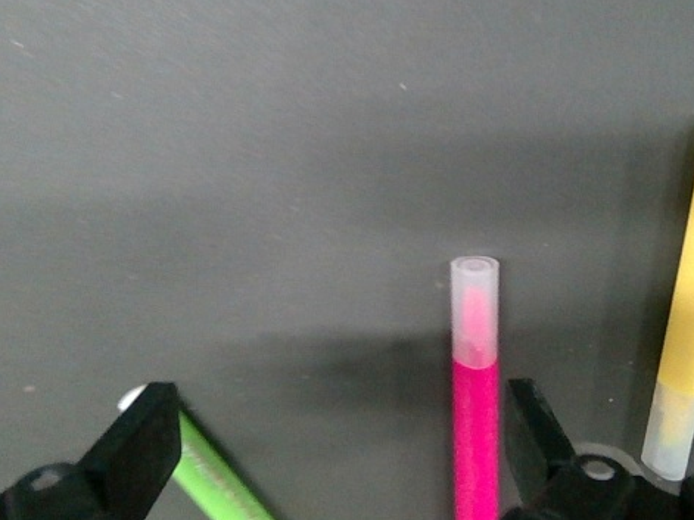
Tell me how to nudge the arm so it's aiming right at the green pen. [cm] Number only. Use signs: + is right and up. [-4.8, -4.8]
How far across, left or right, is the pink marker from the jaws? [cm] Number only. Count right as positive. 4.4
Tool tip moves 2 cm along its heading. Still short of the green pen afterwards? yes
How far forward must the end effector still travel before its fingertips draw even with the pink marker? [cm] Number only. 3.7
